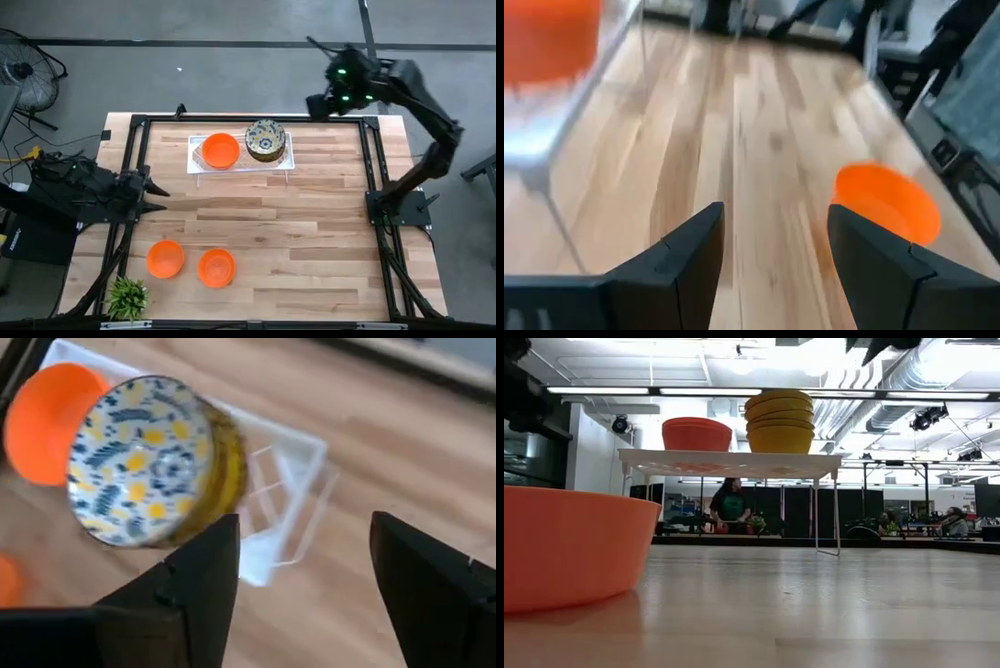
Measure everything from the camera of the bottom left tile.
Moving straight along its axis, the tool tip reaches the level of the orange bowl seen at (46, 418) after 10.9 inches.
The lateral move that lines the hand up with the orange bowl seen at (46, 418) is 9.7 inches left.
